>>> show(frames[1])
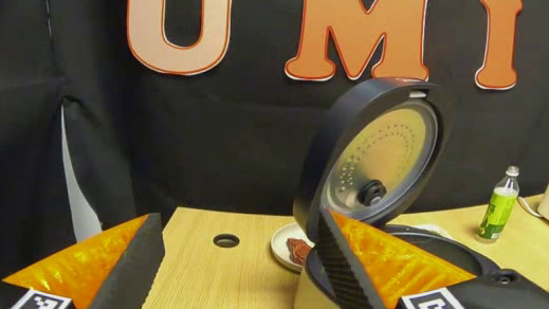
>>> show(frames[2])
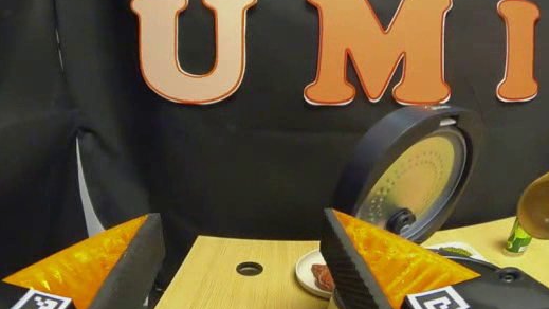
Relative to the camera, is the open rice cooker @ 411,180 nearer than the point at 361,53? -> Yes.
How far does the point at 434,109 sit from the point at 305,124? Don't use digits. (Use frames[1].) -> Forty-four centimetres.
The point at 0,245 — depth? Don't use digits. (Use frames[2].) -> Fifty-five centimetres.
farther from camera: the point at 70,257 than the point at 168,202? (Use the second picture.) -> No.
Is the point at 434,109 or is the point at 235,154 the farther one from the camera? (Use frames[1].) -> The point at 235,154.
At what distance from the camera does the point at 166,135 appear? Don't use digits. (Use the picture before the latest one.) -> Eighty-eight centimetres.
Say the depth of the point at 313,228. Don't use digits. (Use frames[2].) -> Ninety centimetres.
